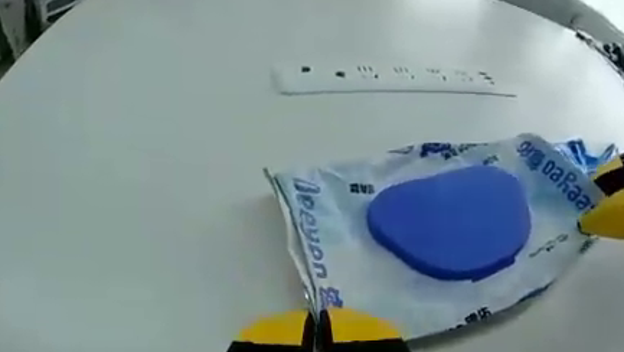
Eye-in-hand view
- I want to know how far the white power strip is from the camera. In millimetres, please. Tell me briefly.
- Estimated at 265 mm.
